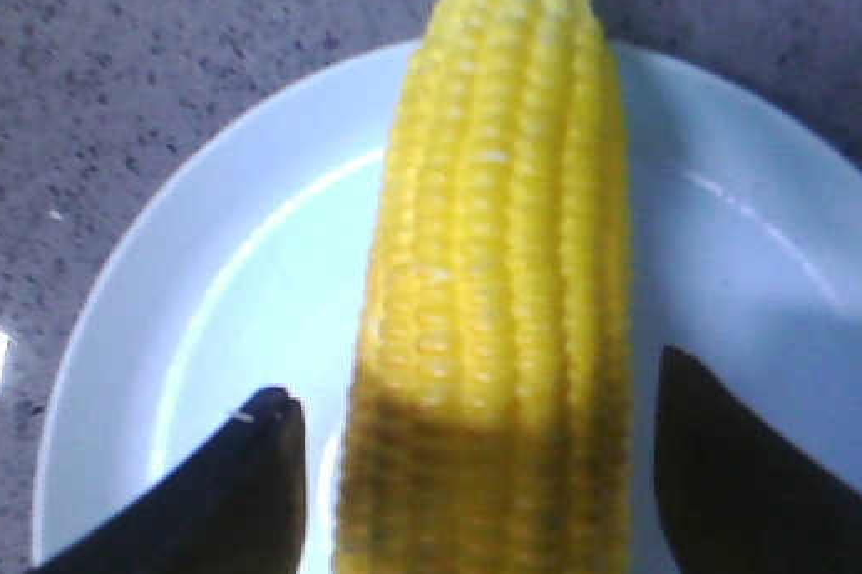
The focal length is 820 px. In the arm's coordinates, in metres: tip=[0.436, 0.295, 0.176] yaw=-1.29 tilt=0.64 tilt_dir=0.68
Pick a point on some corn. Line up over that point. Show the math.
Corn: pixel (482, 527)
Where the gripper would land: (494, 442)
Offset right in the picture ≈ -0.002 m
Offset up in the picture ≈ -0.012 m
Picture right, in the arm's axes = (cos(yaw), sin(yaw)) = (cos(-1.29), sin(-1.29)) = (0.277, -0.961)
Picture up, in the arm's axes = (-sin(yaw), cos(yaw)) = (0.961, 0.277)
Move = offset right × picture right + offset up × picture up = -0.002 × (0.277, -0.961) + (-0.012) × (0.961, 0.277) = (-0.012, -0.001) m
Target = tip + move = (0.436, 0.295) + (-0.012, -0.001) = (0.424, 0.294) m
Distance to move = √((-0.012)² + (-0.001)²) = 0.012 m
Lined up before the move (within 0.02 m)? 0.012 < 0.02, so yes
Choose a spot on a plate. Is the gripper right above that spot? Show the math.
Plate: pixel (780, 270)
Where the gripper would land: (494, 442)
Offset right in the picture ≈ 0.044 m
Offset up in the picture ≈ 0.029 m
Picture right, in the arm's axes = (cos(yaw), sin(yaw)) = (cos(-1.29), sin(-1.29)) = (0.277, -0.961)
Picture up, in the arm's axes = (-sin(yaw), cos(yaw)) = (0.961, 0.277)
Move = offset right × picture right + offset up × picture up = 0.044 × (0.277, -0.961) + 0.029 × (0.961, 0.277) = (0.040, -0.034) m
Target = tip + move = (0.436, 0.295) + (0.040, -0.034) = (0.476, 0.261) m
Distance to move = √(0.040² + (-0.034)²) = 0.052 m
Lined up (within 0.02 m)? 0.052 ≥ 0.02, so no
